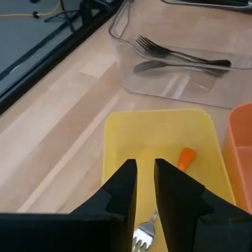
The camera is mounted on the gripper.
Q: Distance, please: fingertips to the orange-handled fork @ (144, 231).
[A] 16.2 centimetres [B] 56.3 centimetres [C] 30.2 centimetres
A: A
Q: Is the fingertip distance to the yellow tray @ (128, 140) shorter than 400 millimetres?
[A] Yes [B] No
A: A
